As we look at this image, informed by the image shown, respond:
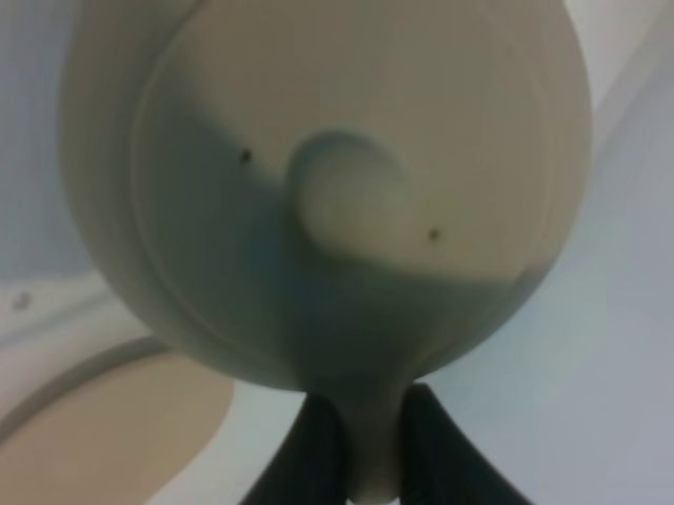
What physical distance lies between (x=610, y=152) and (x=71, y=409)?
1.271 feet

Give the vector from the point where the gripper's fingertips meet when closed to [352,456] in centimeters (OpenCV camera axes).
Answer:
(-0.2, 0.2, -1.4)

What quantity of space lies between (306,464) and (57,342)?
0.403 ft

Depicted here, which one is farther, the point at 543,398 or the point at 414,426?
the point at 543,398

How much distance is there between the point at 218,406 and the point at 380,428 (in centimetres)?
18.4

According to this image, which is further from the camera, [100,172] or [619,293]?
[619,293]

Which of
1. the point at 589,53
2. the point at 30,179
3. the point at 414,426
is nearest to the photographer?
the point at 414,426

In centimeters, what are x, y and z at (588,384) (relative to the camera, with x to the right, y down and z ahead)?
(19.8, 10.0, 49.9)

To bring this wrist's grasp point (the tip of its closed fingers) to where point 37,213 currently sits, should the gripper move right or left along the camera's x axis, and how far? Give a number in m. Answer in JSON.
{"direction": "left", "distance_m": 0.074}

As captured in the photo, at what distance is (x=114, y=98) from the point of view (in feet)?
0.443

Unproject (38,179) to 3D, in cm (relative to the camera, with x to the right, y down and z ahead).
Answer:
(-6.7, -1.7, 14.4)

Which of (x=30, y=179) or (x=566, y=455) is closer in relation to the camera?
(x=30, y=179)

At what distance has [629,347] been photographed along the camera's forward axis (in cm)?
48.6

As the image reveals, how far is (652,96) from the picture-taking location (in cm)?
42.6

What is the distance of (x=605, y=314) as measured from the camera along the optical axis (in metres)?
0.485

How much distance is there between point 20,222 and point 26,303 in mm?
28

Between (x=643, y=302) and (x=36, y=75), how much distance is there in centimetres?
46.1

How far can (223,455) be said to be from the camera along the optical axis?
32.9cm

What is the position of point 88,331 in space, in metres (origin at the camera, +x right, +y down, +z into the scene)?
(-0.073, 0.023, 0.191)

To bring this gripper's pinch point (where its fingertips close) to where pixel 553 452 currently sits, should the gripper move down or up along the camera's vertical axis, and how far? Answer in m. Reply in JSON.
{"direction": "down", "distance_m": 0.129}

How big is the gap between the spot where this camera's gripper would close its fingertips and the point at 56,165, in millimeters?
88

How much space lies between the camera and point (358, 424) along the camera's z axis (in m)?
0.106

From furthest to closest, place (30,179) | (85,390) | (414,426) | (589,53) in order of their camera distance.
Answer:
(589,53) → (85,390) → (30,179) → (414,426)

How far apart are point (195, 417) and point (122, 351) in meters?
0.070

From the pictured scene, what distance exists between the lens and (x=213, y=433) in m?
0.293

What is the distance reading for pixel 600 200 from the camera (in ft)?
1.515

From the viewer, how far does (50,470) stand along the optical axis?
21.6 centimetres
